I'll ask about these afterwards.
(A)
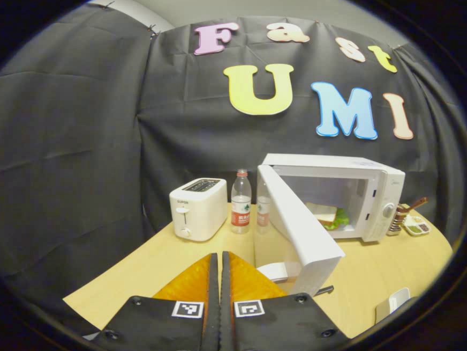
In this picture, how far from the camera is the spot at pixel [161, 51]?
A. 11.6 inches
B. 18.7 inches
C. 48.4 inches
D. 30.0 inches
D
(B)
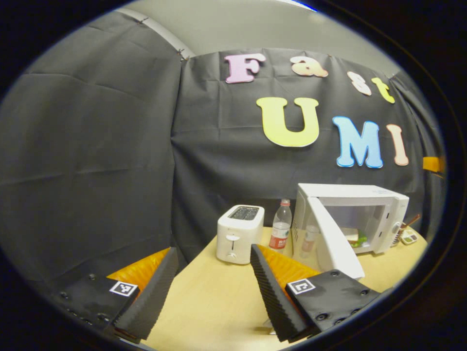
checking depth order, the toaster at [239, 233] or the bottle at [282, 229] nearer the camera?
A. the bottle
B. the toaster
B
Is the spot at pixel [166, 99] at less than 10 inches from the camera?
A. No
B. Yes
A
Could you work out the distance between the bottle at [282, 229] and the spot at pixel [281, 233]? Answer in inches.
0.7 inches
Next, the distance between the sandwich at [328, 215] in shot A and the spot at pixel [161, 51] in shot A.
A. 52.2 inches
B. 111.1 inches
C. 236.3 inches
A
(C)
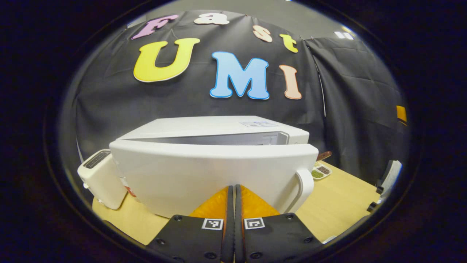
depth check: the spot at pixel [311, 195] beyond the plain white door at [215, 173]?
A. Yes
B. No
A
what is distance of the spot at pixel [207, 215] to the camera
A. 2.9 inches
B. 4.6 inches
A
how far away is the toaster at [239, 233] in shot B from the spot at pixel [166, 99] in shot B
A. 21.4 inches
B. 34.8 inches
B
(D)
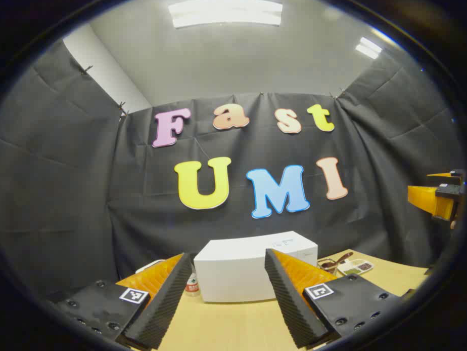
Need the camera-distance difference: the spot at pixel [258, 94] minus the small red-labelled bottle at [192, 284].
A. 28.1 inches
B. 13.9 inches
A
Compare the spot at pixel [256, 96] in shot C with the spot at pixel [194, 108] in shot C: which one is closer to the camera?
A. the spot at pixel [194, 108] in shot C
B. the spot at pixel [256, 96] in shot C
A
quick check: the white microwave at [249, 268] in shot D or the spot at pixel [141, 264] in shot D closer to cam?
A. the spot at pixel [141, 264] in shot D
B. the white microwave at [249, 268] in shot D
B
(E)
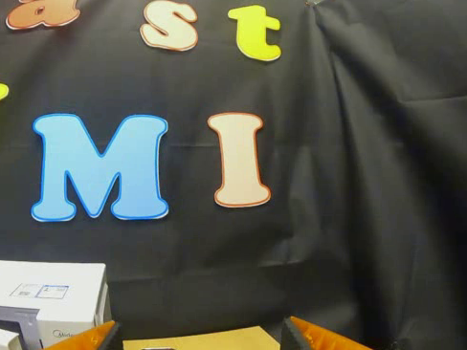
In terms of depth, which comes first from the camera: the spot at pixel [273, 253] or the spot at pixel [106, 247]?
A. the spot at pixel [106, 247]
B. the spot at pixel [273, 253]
A
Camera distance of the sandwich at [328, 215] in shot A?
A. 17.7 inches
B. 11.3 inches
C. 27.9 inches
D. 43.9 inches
A
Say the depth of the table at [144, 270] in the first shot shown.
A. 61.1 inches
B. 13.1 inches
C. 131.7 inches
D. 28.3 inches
B
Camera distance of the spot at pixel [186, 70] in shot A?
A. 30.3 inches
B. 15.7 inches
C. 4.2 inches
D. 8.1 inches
A
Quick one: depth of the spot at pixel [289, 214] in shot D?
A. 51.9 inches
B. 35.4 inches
B
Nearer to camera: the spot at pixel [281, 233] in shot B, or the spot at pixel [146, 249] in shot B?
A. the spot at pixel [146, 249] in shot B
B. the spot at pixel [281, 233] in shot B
B
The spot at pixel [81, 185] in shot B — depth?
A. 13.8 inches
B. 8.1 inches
A
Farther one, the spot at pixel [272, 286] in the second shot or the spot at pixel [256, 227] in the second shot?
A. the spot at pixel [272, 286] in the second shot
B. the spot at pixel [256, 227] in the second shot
B
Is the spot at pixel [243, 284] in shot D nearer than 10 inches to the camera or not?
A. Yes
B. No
B
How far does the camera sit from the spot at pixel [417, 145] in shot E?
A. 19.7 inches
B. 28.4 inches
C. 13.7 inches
B
